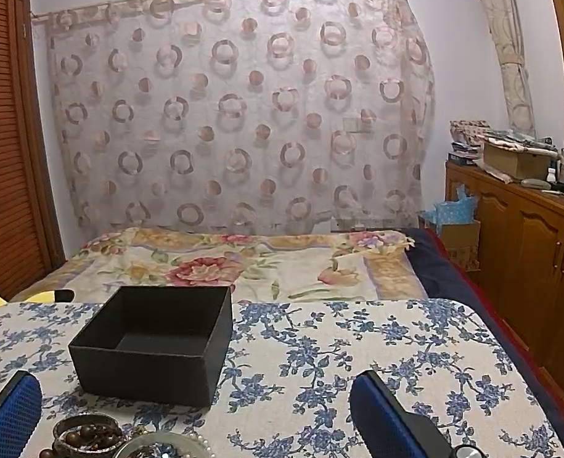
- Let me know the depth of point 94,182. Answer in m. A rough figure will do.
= 2.2
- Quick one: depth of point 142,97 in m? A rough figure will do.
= 2.0
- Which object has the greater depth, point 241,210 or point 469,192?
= point 241,210
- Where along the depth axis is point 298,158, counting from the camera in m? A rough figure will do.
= 2.2
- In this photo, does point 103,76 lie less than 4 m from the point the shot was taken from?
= Yes
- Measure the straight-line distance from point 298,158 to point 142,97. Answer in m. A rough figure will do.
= 1.0
